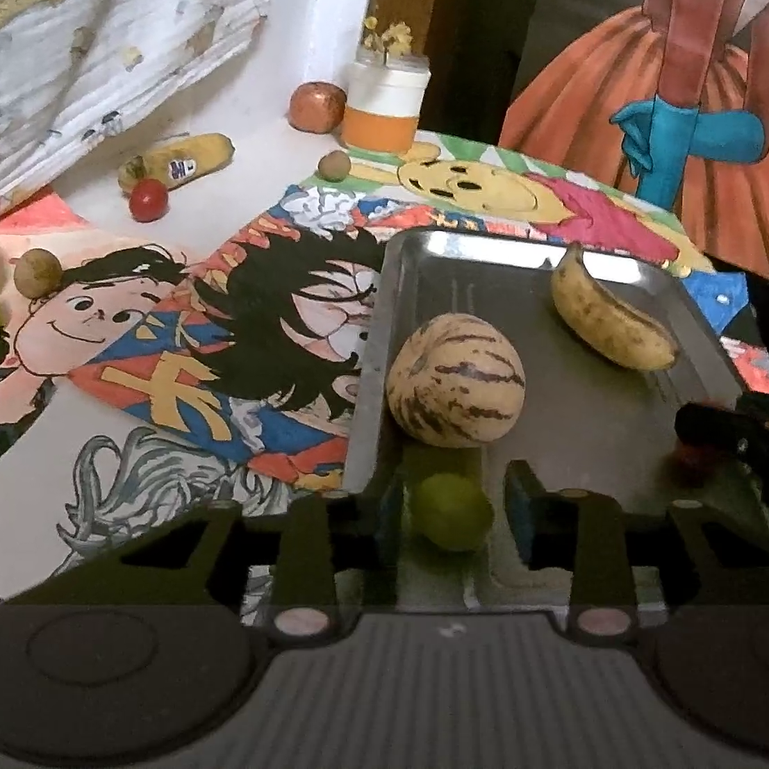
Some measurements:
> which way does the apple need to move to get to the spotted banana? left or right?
Right
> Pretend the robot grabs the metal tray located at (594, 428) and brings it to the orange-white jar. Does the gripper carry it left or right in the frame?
Left
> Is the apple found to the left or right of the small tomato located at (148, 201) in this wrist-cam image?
Right
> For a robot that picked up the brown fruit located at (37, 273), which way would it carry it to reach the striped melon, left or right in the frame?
Right
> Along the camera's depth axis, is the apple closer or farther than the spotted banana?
Farther
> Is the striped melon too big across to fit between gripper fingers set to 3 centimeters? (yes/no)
Yes
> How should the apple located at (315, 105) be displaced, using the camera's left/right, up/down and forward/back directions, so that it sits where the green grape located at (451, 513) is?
Right: 14.8 centimeters, down: 31.0 centimeters, back: 35.4 centimeters
